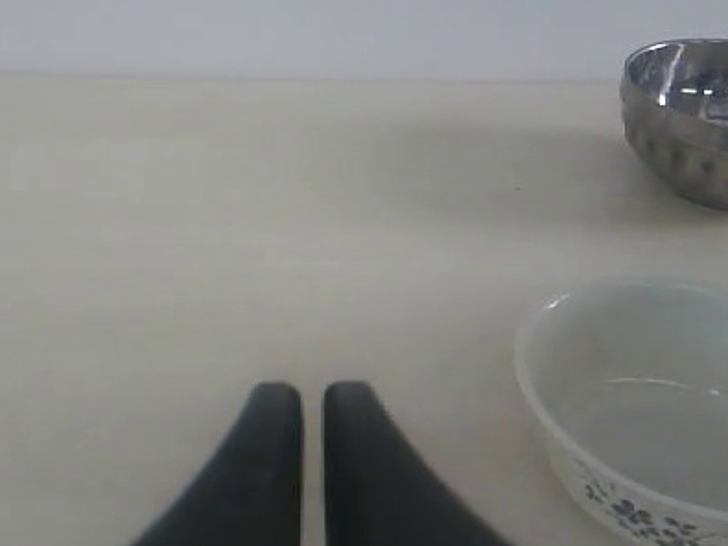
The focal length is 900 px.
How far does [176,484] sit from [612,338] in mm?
190

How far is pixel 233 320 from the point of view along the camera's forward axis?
0.43 m

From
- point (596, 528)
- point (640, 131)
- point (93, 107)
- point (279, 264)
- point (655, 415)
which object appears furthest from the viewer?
point (93, 107)

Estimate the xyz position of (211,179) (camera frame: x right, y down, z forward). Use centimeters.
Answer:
(-9.4, -5.7, 54.9)

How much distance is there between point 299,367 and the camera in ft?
1.34

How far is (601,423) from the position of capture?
1.252 ft

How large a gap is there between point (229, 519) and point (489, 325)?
14.36 inches

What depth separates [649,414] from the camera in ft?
1.27

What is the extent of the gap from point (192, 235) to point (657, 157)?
0.891 ft

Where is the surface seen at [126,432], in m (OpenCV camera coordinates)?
(-0.098, 0.065, 0.372)

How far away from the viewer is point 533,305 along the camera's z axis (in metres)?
0.45

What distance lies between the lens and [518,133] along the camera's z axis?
62.4cm

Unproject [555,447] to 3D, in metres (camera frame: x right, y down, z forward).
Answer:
(0.067, 0.061, 0.328)

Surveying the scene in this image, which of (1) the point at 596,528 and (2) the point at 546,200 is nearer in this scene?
(1) the point at 596,528

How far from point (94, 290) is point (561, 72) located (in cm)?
41.0

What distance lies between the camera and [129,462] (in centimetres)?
35.9

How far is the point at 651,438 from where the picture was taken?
0.38m

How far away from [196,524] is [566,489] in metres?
0.29

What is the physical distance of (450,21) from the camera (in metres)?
0.66

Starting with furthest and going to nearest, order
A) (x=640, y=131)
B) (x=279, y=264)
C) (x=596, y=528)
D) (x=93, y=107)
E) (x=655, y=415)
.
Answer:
(x=93, y=107)
(x=640, y=131)
(x=279, y=264)
(x=655, y=415)
(x=596, y=528)

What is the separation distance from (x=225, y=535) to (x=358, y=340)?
34.7cm

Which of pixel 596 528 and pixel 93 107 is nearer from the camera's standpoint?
pixel 596 528
